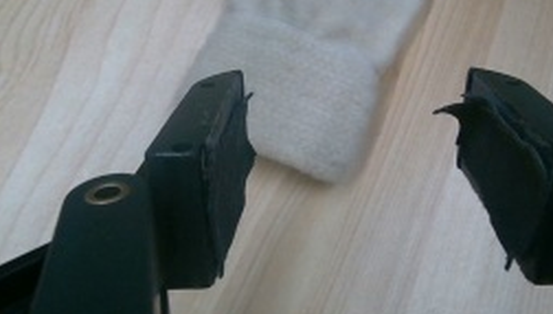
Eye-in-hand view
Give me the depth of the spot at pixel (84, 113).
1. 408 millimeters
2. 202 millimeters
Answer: 2. 202 millimeters
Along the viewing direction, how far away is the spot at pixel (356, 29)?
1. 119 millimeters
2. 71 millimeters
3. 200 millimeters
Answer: 3. 200 millimeters
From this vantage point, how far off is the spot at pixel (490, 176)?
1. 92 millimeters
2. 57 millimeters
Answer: 1. 92 millimeters
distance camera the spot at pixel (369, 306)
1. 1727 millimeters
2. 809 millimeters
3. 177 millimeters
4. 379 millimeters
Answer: 3. 177 millimeters
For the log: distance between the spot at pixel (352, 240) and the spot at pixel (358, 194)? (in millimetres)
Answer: 19 millimeters
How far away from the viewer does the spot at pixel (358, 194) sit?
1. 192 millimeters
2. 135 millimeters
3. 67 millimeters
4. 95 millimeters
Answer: 1. 192 millimeters
